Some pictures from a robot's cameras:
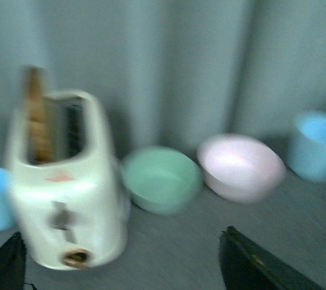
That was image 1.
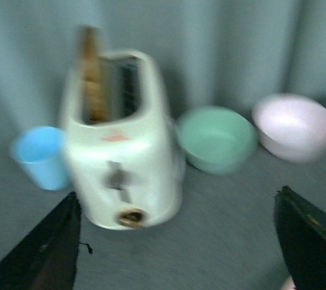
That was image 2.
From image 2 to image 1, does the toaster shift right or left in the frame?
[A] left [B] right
A
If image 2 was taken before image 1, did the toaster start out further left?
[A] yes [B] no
B
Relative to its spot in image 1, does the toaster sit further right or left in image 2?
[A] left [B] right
B
